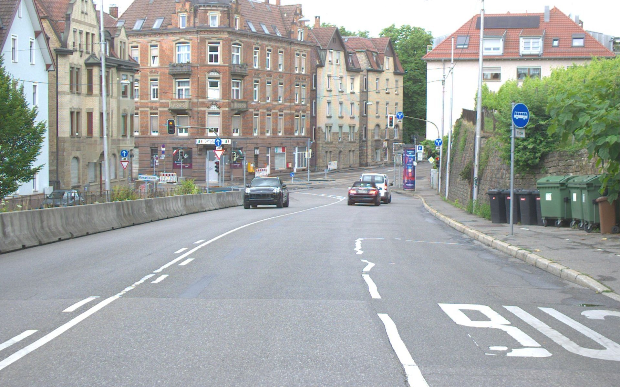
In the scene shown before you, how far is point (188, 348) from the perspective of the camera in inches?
374

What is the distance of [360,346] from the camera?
31.8 ft

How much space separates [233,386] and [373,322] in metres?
3.65

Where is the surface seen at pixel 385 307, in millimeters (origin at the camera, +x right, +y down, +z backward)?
(887, 1339, -12630)

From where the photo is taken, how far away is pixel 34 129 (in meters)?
37.2

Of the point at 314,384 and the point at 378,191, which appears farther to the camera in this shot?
the point at 378,191

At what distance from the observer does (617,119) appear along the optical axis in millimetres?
24374

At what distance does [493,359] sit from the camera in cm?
919

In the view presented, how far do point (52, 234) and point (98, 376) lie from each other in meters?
18.2

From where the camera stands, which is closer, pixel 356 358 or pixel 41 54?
pixel 356 358

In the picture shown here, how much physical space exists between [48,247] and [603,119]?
12287 mm

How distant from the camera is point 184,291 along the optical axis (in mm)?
14272

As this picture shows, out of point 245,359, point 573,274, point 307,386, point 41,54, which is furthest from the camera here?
point 41,54

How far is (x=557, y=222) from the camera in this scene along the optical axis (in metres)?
31.9

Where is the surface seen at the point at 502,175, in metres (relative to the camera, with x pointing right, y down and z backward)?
(6.95, -0.49, -39.51)

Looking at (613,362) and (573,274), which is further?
(573,274)

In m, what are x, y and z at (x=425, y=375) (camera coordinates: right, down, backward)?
(0.89, 1.39, -8.36)

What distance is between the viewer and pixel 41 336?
33.5 feet

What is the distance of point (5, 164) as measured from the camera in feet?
124

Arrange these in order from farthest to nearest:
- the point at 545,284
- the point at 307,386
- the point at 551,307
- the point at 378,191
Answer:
1. the point at 378,191
2. the point at 545,284
3. the point at 551,307
4. the point at 307,386

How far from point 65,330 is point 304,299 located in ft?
11.3

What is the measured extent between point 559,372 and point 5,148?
107 feet

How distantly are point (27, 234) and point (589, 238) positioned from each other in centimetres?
1231
